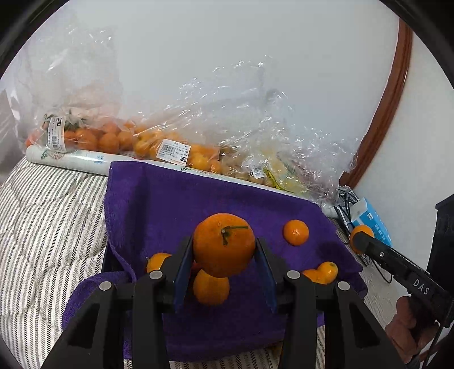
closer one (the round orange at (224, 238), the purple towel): the round orange
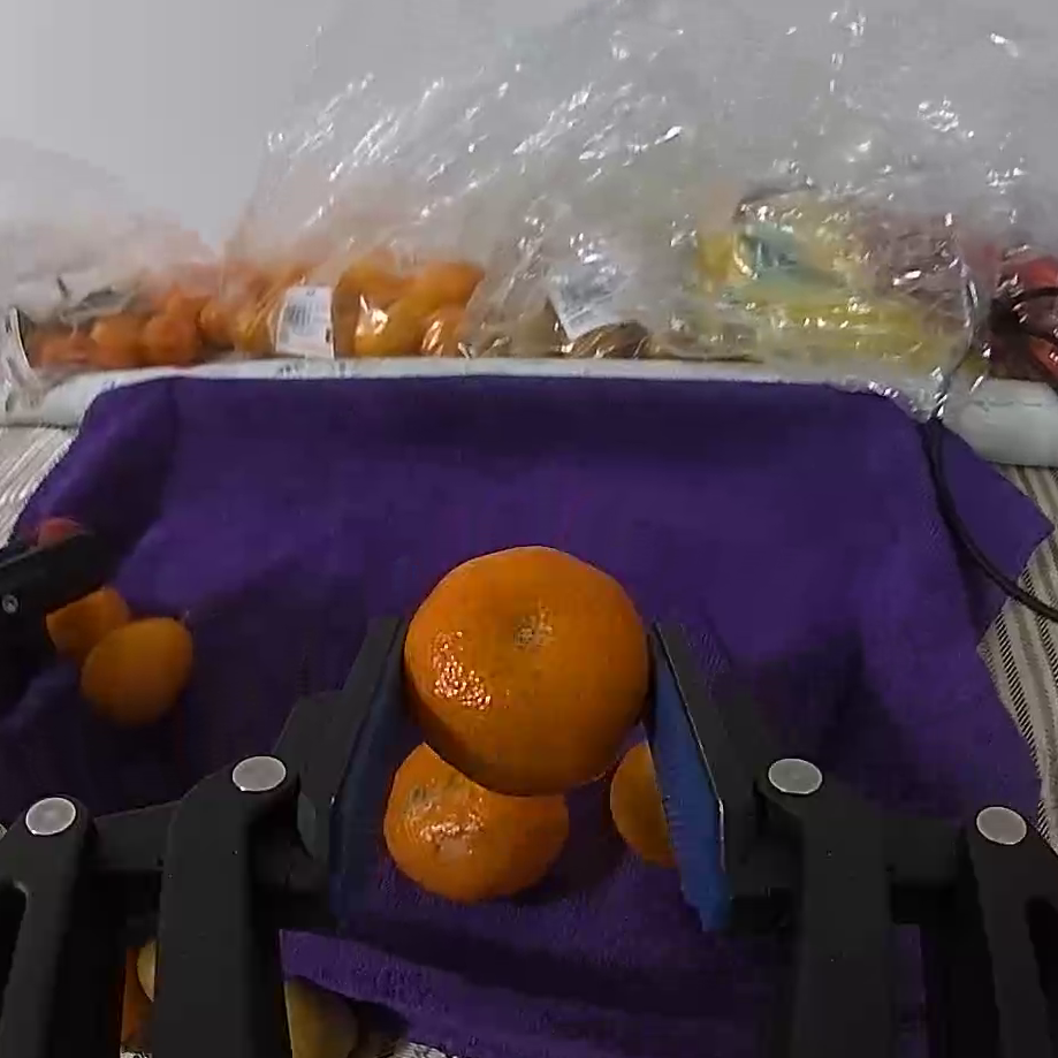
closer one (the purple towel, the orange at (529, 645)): the orange
